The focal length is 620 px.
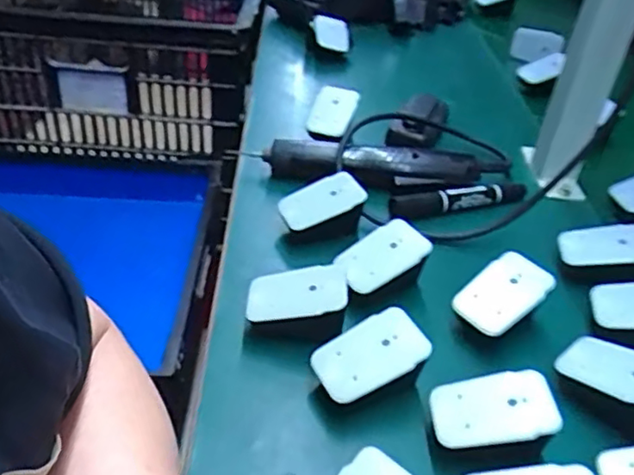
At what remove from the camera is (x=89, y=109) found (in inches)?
37.15

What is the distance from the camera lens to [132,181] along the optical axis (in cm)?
100.9

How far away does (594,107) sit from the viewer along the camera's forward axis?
61.9 centimetres

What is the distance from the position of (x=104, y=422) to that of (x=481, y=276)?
0.28m

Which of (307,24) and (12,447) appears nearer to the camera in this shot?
(12,447)

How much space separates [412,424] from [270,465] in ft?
0.30

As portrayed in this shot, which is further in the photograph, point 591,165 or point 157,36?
point 157,36

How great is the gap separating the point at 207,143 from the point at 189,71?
11.4 cm

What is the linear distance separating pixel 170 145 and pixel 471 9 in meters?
0.54

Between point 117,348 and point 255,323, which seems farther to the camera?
point 255,323

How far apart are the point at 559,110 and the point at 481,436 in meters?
0.40

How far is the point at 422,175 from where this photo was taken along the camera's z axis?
0.57 m

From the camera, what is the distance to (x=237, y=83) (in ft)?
2.97

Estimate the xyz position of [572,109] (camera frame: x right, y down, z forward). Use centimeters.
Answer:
(25.7, -12.9, 62.1)

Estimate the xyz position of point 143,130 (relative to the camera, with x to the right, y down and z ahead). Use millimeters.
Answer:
(-272, -168, 966)

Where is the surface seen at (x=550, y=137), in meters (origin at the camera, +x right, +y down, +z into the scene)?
(0.243, -0.105, 0.643)

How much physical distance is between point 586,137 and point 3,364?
0.59m

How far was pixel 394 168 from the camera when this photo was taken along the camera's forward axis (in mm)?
575

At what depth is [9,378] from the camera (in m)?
0.21

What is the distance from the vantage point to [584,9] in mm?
549

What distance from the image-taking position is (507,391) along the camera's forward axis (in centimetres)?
36.2

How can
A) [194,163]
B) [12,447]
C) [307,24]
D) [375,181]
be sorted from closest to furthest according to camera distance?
1. [12,447]
2. [375,181]
3. [307,24]
4. [194,163]

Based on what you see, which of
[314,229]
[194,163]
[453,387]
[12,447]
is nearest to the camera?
[12,447]
